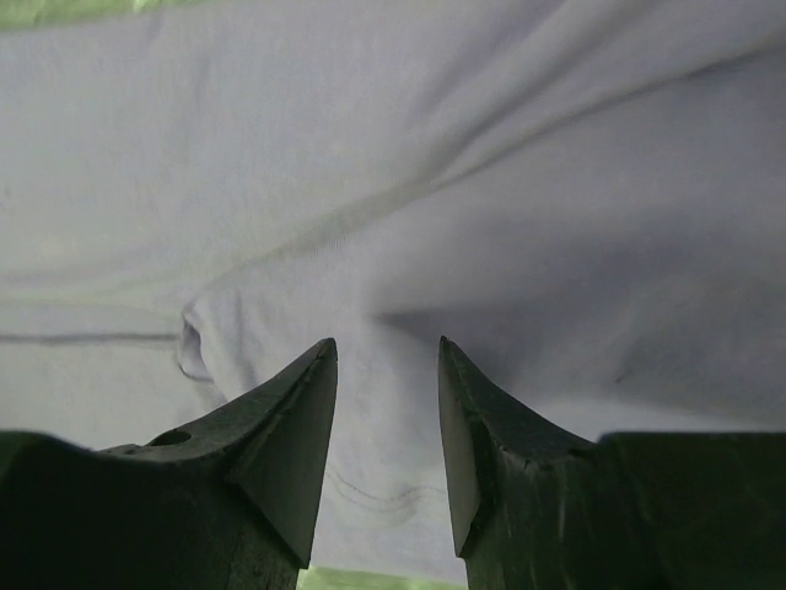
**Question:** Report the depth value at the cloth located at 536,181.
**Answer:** 14.4 cm

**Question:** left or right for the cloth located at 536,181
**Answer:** right

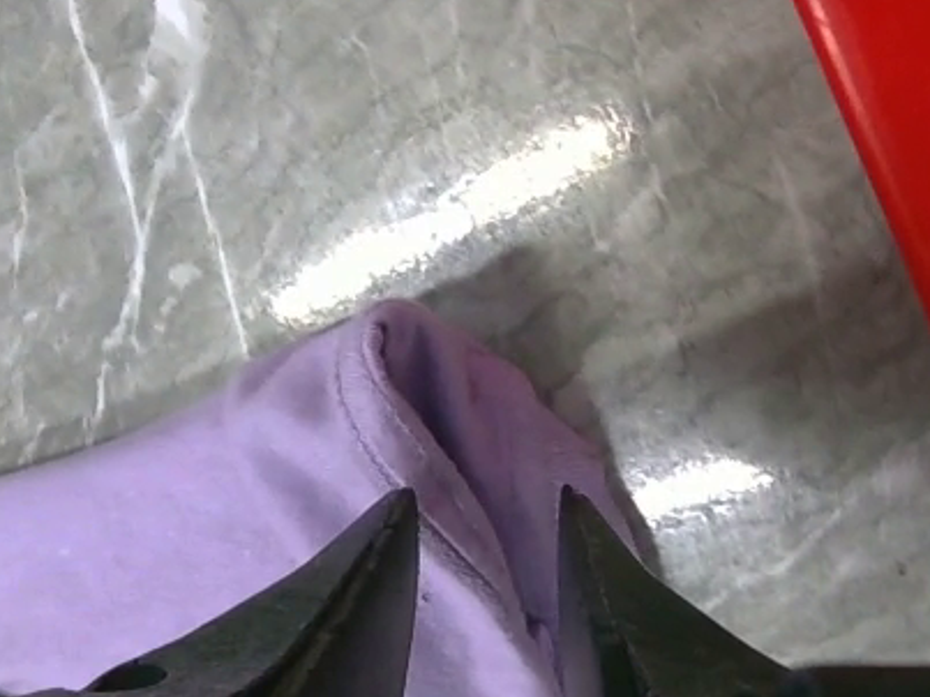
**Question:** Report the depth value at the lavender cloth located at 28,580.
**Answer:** 24.5 cm

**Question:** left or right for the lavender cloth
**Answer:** left

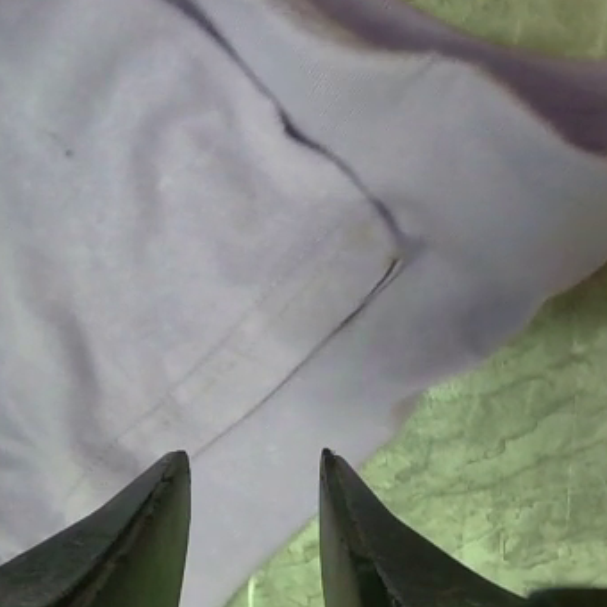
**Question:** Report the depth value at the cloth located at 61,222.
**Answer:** 19.6 cm

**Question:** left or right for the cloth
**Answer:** left

